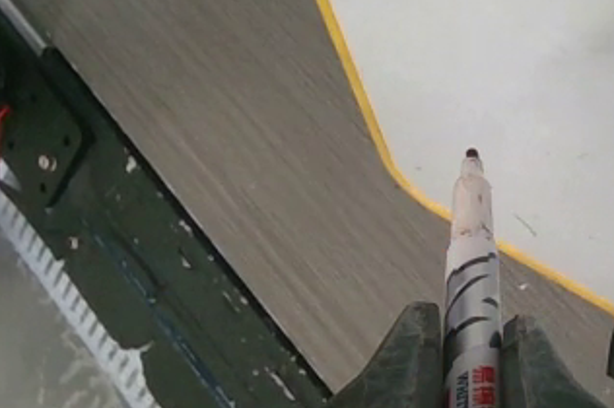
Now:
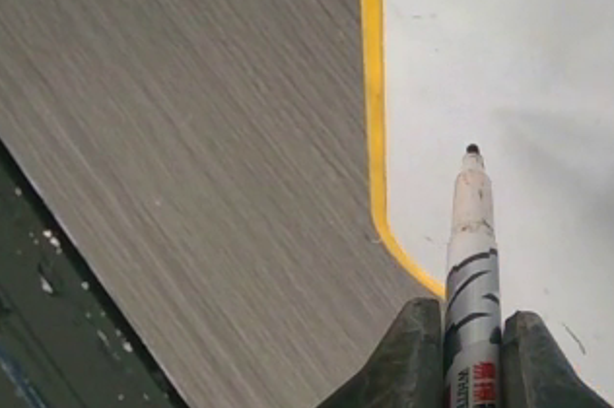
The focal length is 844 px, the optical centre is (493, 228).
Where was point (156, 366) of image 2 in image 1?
[264, 312]
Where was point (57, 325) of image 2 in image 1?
[195, 291]
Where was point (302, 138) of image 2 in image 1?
[342, 119]
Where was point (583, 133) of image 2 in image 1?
[458, 51]
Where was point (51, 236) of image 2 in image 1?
[184, 224]
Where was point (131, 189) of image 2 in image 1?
[233, 179]
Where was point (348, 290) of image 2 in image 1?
[388, 229]
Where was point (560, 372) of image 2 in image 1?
on the gripper
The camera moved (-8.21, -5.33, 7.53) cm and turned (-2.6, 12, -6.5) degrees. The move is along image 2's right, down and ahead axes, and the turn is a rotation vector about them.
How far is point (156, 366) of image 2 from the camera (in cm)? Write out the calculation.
In image 1: (264, 312)
Lens distortion: small
Without the rotation = (264, 312) rotated by (2.6, -12, 6.5) degrees = (54, 240)
Shift in y = 240 - 366 = -126 px
Pixels from centre = 240 - 228 = 12 px
Depth = (focal length * move down - pixels from centre * move ahead) / shift = (844 * (-5.33) - 12 * 7.53) / (-126) = (-4498.52 - 90.36) / (-126) = -4588.88 / (-126) = 36.4 cm
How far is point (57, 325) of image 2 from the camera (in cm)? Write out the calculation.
In image 1: (195, 291)
Lens distortion: small
Without the rotation = (195, 291) rotated by (2.6, -12, 6.5) degrees = (-26, 209)
Shift in y = 209 - 325 = -116 px
Pixels from centre = 209 - 228 = -19 px
Depth = (focal length * move down - pixels from centre * move ahead) / shift = (844 * (-5.33) - (-19) * 7.53) / (-116) = (-4498.52 - (-143.07)) / (-116) = -4355.45 / (-116) = 37.5 cm
